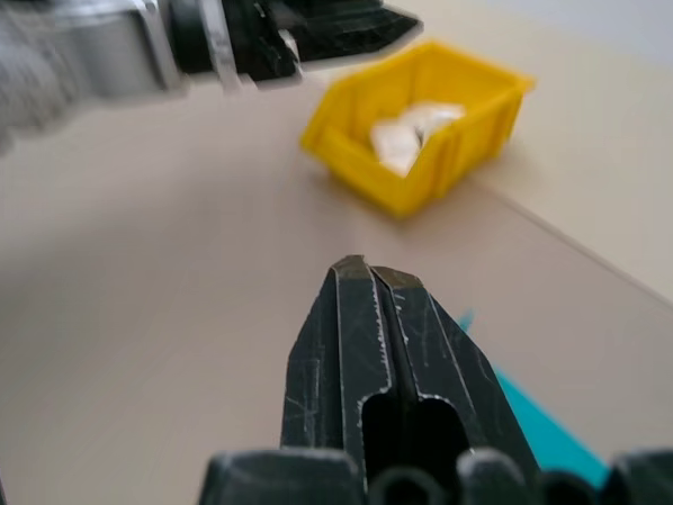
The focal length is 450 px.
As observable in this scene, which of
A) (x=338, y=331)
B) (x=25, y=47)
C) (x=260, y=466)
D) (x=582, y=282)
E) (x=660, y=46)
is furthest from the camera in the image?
(x=660, y=46)

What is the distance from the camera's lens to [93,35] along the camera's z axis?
9.76 inches

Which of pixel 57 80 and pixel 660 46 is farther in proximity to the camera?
pixel 660 46

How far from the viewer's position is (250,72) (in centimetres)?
28.1

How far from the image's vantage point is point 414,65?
0.410 m

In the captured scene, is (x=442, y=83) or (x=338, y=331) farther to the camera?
(x=442, y=83)

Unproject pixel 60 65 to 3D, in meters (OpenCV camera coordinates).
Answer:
(-0.158, -0.107, 0.252)

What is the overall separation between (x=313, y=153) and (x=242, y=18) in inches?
5.21

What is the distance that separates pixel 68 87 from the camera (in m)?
0.260

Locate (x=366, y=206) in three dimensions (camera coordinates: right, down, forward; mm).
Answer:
(25, -39, 377)

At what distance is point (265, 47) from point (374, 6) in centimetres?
7.4

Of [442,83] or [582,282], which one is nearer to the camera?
[582,282]

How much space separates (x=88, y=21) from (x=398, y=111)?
10.28 inches

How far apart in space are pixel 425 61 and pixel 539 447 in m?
0.339

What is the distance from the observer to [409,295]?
0.074m

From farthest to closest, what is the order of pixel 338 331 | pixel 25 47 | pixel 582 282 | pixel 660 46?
pixel 660 46 > pixel 582 282 > pixel 25 47 > pixel 338 331

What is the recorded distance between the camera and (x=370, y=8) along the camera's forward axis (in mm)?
277

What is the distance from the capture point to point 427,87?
0.430 m

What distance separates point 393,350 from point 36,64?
0.904ft

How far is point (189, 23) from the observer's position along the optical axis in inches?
10.22

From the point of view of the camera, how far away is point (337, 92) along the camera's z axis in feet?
1.160

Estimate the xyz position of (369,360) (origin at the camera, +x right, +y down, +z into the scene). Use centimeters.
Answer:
(0.5, 1.5, 6.1)
